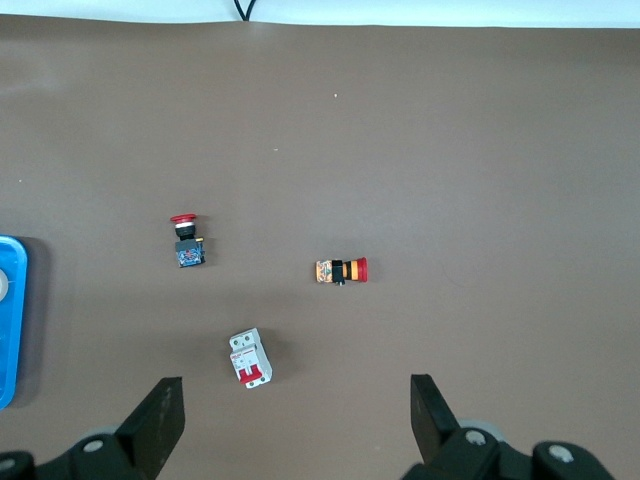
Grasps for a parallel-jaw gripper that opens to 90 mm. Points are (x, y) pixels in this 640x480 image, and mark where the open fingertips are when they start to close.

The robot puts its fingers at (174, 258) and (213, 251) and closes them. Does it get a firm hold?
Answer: Yes

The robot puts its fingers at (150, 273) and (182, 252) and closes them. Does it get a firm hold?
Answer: No

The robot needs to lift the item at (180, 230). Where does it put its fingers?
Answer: [[173, 250], [207, 231]]

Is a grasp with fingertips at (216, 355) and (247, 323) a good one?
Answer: No

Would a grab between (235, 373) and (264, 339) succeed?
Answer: Yes

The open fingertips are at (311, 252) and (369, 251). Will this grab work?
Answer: No

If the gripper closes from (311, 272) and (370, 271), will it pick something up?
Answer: Yes

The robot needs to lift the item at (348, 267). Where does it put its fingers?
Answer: [[339, 253], [342, 289]]

